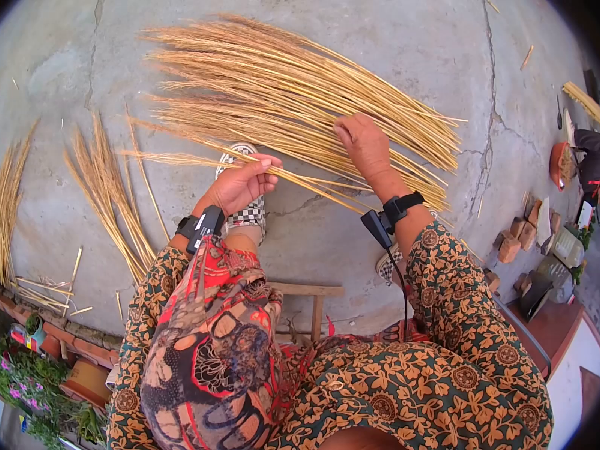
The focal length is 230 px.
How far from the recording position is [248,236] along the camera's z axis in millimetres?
392

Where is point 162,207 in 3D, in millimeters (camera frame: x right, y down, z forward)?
(-308, -43, 456)

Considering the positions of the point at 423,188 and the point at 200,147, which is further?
the point at 423,188

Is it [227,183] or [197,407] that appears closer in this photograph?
[197,407]

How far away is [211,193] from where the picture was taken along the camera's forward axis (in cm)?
34.7

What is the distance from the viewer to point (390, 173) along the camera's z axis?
351mm

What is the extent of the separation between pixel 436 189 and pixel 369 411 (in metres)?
0.572

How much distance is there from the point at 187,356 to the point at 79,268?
0.707m

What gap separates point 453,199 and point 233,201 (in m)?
0.615

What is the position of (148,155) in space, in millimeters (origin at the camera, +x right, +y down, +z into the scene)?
(-243, -116, 305)

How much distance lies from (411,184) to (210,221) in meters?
0.466

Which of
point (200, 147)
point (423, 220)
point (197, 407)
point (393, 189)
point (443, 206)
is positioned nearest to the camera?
point (197, 407)

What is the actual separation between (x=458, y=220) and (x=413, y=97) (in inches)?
16.78

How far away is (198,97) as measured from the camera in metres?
0.355

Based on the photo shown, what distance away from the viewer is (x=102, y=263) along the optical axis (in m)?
0.482

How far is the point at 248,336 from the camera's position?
0.522 ft

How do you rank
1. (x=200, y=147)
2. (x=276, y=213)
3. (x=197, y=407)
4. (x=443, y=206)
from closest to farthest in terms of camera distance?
(x=197, y=407) → (x=200, y=147) → (x=276, y=213) → (x=443, y=206)

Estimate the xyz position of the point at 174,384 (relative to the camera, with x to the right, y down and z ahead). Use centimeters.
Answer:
(-8.0, 10.3, 10.6)

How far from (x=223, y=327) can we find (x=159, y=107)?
16.64 inches

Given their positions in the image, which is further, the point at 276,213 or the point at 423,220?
the point at 276,213

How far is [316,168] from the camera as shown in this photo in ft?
1.560

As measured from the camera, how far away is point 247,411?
0.115 meters

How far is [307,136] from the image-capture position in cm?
43.4
